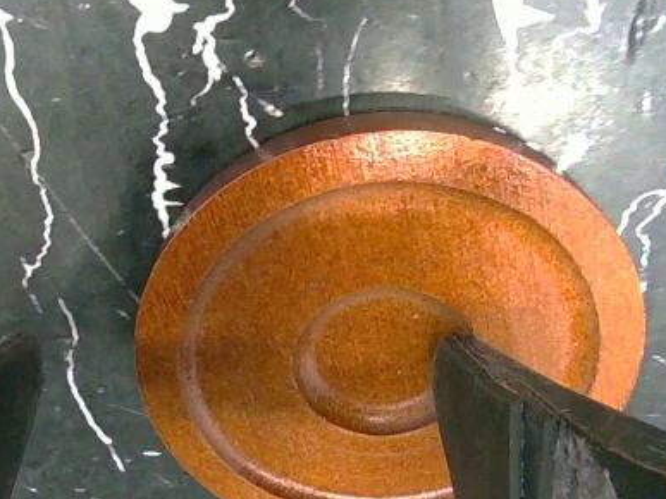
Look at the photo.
**How far is the point at (59,67) to the point at (451,429) in cm? Reply in plain English.**
Best guess: 10.5cm.

**Give me the range from the camera to the point at (59,67). In cm, please. Reply in plain English.**
It's roughly 12.7cm from the lens.

**Depth estimate for the point at (265,388), please. In cm, please. Reply in plain English.**
Estimated at 15.1cm.

**Looking at this photo, what's the depth of the point at (451,429) in cm? Reply in plain English.**
It's about 13.8cm away.

